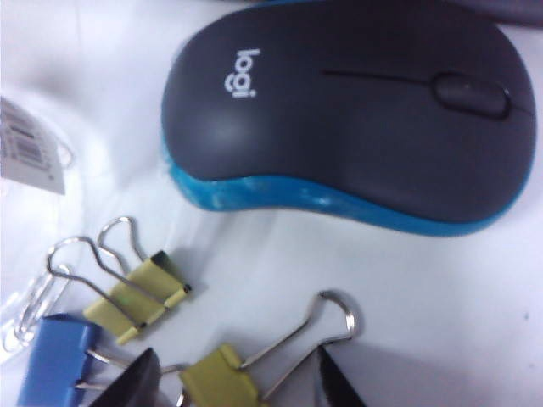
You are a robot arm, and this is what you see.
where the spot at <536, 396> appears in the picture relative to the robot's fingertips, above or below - below
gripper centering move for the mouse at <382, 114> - right: 1.2 inches, up: 2.2 inches
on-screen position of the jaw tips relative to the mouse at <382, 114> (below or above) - below
